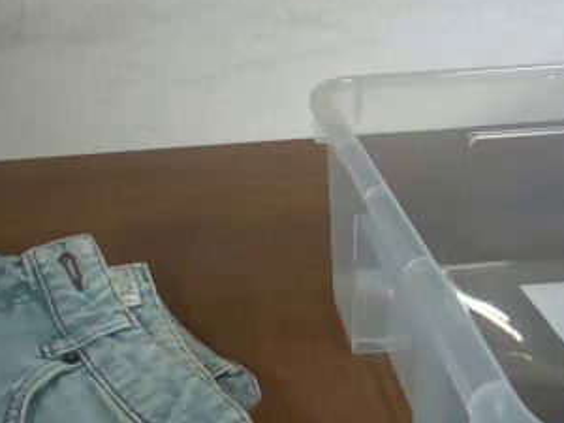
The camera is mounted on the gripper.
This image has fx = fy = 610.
range to the spot at pixel [168, 113]:
60.2 centimetres
Distance (the spot at pixel [455, 339], the spot at pixel [68, 53]):
49.5 centimetres
camera-to-spot at pixel [147, 115] distance:
59.9 centimetres
